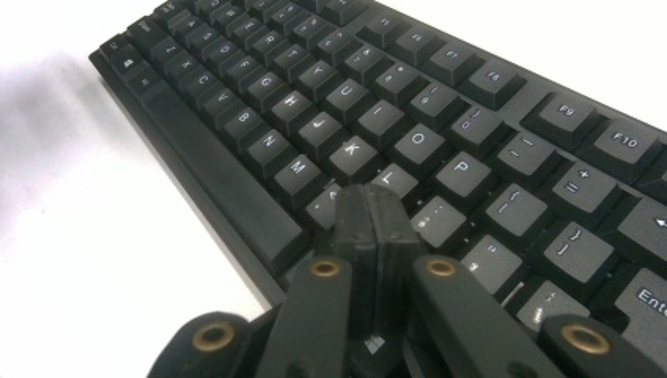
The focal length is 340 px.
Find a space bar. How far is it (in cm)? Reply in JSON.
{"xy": [271, 233], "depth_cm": 11.6}
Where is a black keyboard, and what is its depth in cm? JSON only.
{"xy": [302, 98], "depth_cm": 14.3}
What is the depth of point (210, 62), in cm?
17.1
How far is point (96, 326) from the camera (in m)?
0.13
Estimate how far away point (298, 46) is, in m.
0.16
